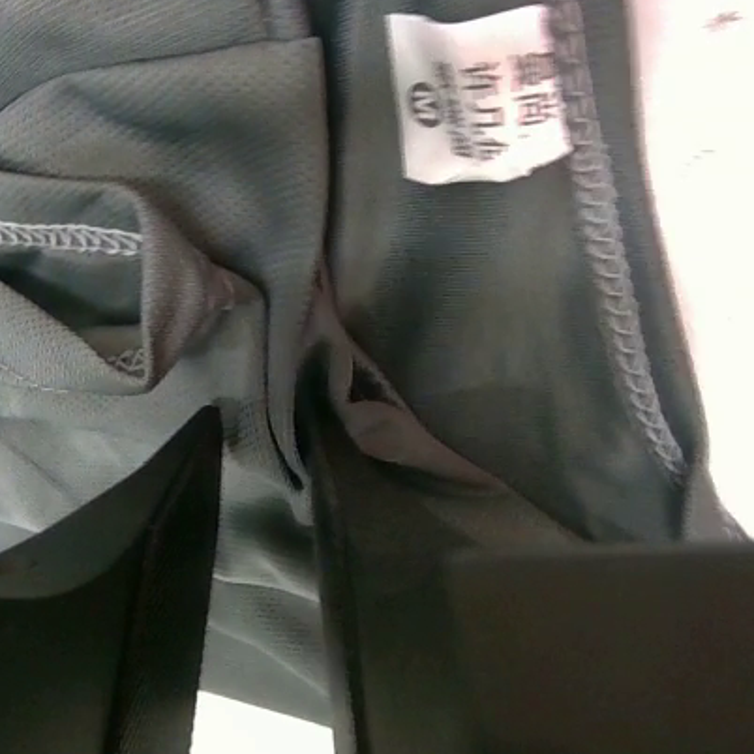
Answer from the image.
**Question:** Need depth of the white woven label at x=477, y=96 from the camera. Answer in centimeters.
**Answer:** 10.1

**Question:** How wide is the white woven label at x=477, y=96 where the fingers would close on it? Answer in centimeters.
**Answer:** 2.2

